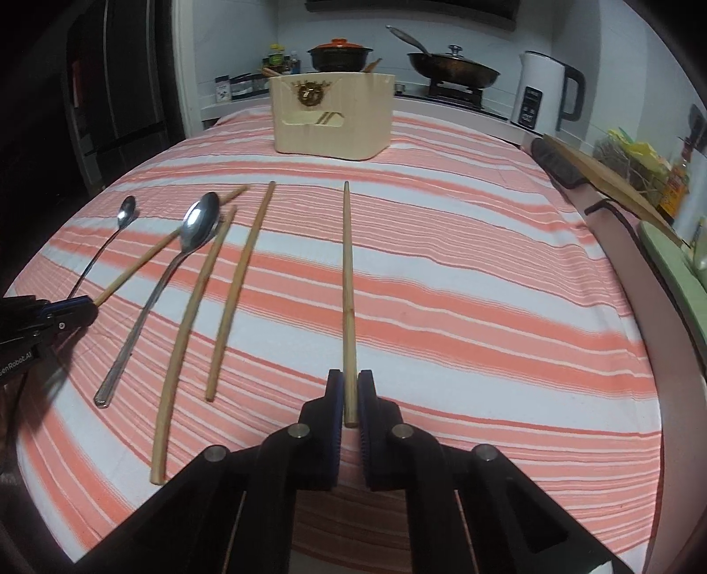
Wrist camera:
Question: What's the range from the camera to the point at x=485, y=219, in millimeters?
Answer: It's about 232mm away.

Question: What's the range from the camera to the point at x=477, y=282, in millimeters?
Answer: It's about 174mm away.

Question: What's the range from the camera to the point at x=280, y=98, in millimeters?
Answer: It's about 288mm away.

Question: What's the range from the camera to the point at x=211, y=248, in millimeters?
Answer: It's about 189mm away.

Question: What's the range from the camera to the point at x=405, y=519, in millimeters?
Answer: It's about 84mm away.

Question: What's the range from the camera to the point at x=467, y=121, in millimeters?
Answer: It's about 516mm away.

